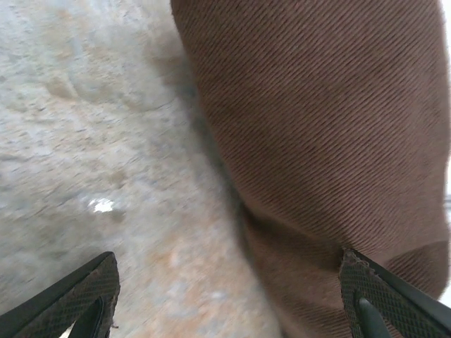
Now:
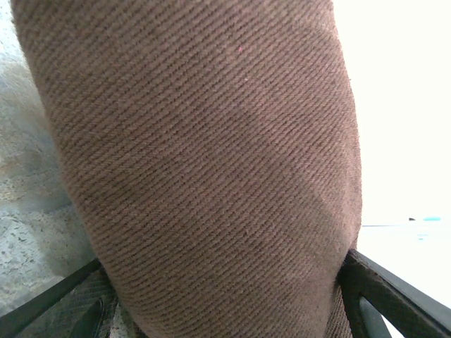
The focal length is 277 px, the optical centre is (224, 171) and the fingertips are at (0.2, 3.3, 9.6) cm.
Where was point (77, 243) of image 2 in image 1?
[209, 136]
